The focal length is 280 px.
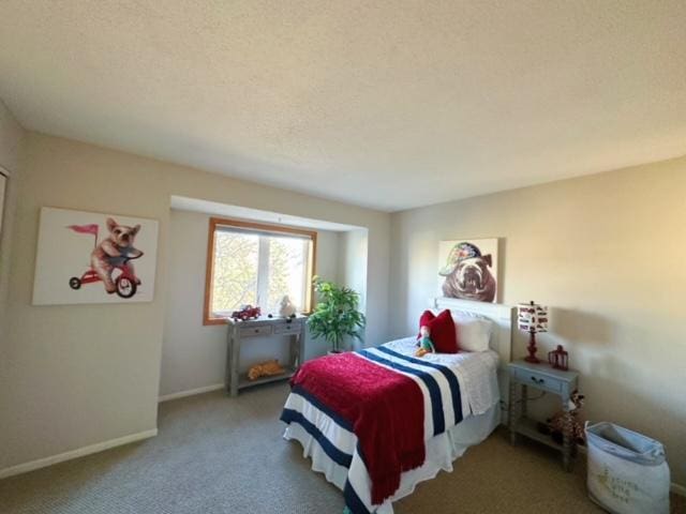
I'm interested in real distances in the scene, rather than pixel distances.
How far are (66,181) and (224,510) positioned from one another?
259 cm

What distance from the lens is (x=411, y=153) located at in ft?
7.21

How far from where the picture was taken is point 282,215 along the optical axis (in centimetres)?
331

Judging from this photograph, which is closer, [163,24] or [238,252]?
[163,24]

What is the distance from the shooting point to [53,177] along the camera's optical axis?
2.07 m

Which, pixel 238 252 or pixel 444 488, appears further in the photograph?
pixel 238 252

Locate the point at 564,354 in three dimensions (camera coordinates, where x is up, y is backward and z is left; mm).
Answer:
(-876, -2475, -1977)

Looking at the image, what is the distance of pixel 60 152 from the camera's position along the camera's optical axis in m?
2.10

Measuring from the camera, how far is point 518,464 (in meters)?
2.25

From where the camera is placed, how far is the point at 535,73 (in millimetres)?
1278

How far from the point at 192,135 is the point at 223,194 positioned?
0.86 m

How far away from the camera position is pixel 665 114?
5.15 ft

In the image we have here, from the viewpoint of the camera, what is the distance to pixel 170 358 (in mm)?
3215

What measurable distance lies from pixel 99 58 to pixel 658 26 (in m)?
2.31

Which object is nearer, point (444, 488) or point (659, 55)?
point (659, 55)

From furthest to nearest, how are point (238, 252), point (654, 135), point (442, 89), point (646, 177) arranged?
point (238, 252) > point (646, 177) > point (654, 135) > point (442, 89)

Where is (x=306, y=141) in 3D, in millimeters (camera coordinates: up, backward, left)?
(850, -2043, 273)

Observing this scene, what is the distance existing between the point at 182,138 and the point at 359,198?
2083mm

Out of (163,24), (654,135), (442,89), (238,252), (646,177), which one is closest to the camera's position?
(163,24)

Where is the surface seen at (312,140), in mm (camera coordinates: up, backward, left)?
(849, -2023, 223)

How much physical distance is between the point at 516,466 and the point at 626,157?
259 cm

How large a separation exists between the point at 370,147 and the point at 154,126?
59.5 inches

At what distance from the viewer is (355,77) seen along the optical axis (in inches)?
52.9
